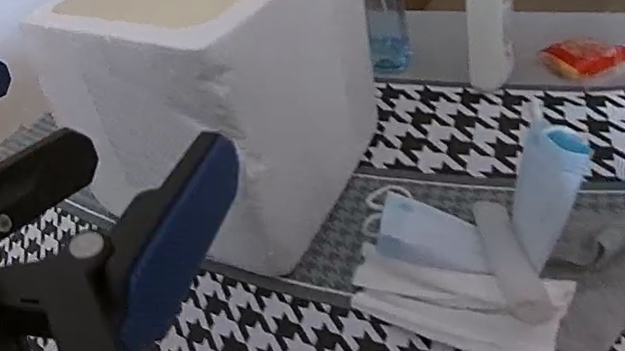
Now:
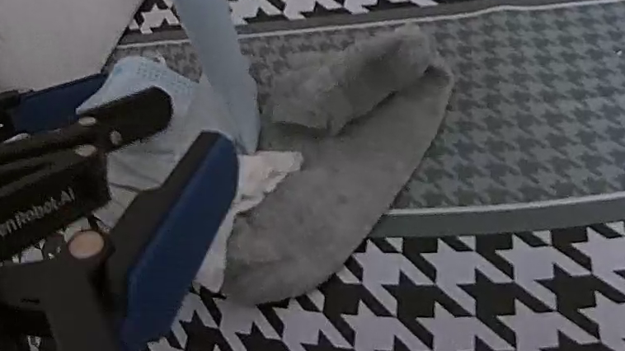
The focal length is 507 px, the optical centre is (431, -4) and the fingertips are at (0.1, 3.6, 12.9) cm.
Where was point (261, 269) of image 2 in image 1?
out of view
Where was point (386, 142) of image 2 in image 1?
out of view
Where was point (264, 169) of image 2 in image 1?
[560, 291]
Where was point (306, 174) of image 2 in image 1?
[584, 295]
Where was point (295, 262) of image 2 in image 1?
out of view
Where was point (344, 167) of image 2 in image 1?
[605, 291]
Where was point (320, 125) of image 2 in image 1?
[587, 264]
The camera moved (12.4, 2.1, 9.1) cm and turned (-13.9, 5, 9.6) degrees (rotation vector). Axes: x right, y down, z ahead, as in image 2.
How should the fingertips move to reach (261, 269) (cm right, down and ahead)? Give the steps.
Same point in image 1: out of view, so can't triangulate
Estimated depth: about 13.8 cm
Right of the camera: about -5.4 cm
Down from the camera: about 8.7 cm
Offset = (right, down, depth) - fingertips = (-5.4, 8.7, 13.8) - (0.1, 3.6, 12.9) = (-5.5, 5.1, 0.9) cm
Would the fingertips close on that exact spot? no
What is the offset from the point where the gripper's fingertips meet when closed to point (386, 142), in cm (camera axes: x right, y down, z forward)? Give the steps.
Same point in image 1: out of view, so can't triangulate
Estimated depth: about 18.4 cm
Right of the camera: about -1.7 cm
Down from the camera: about 5.5 cm
Offset = (right, down, depth) - fingertips = (-1.7, 5.5, 18.4) - (0.1, 3.6, 12.9) = (-1.8, 1.9, 5.5) cm
Would the fingertips close on that exact spot? no
